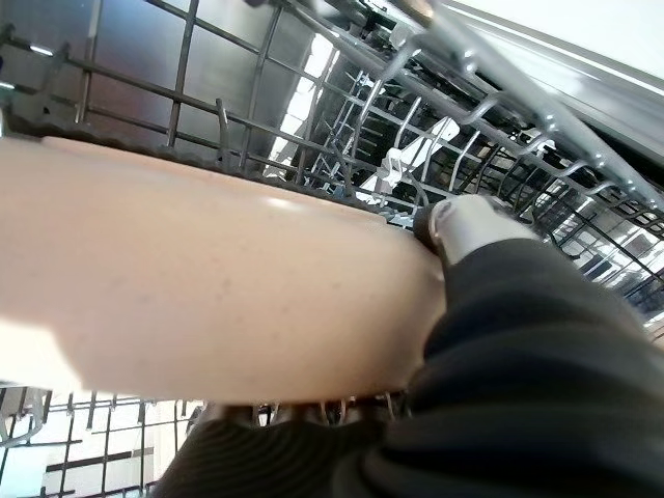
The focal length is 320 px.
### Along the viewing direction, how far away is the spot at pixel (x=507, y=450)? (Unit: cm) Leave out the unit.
4.2

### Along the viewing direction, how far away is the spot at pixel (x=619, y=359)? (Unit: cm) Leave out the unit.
4.5

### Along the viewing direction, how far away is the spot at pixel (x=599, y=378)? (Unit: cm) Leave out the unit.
4.3

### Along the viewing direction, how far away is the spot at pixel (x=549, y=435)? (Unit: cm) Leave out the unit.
4.1

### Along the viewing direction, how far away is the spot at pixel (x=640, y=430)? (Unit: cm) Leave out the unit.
3.9

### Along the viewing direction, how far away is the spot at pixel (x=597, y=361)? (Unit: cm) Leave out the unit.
4.5

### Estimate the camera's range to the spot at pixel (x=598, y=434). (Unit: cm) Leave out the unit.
3.9

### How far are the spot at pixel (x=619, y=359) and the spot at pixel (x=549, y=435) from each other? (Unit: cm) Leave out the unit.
1.6

